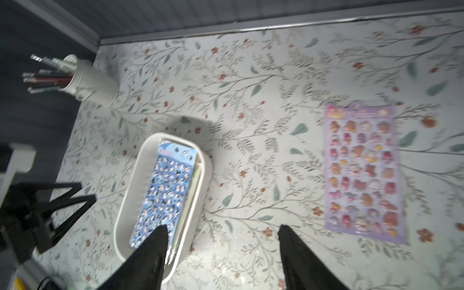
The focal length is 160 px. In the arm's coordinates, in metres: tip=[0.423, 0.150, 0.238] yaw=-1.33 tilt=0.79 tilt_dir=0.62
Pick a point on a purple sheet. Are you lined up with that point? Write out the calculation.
Purple sheet: at (362, 173)
Going straight down, the gripper lands at: (267, 203)
Gap right in the image ≈ 0.152 m
Gap up in the image ≈ 0.048 m
Image right, in the arm's axes = (cos(yaw), sin(yaw)) = (cos(-1.33), sin(-1.33)) = (0.238, -0.971)
Image up, in the arm's axes = (-sin(yaw), cos(yaw)) = (0.971, 0.238)
Move = gap right × image right + gap up × image up = 0.152 × (0.238, -0.971) + 0.048 × (0.971, 0.238) = (0.083, -0.136) m
New position = tip + move = (0.423, 0.150) + (0.083, -0.136) = (0.506, 0.014) m
Length of the move = √(0.083² + (-0.136)²) = 0.159 m
Lined up (within 0.02 m)? 0.159 ≥ 0.02, so no
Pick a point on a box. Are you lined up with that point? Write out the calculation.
Box: at (132, 191)
Going straight down, the gripper lands at: (267, 203)
Gap right in the image ≈ -0.270 m
Gap up in the image ≈ 0.016 m
Image right, in the arm's axes = (cos(yaw), sin(yaw)) = (cos(-1.33), sin(-1.33)) = (0.238, -0.971)
Image up, in the arm's axes = (-sin(yaw), cos(yaw)) = (0.971, 0.238)
Move = gap right × image right + gap up × image up = -0.270 × (0.238, -0.971) + 0.016 × (0.971, 0.238) = (-0.049, 0.266) m
New position = tip + move = (0.423, 0.150) + (-0.049, 0.266) = (0.374, 0.416) m
Length of the move = √((-0.049)² + 0.266²) = 0.270 m
Lined up (within 0.02 m)? 0.270 ≥ 0.02, so no
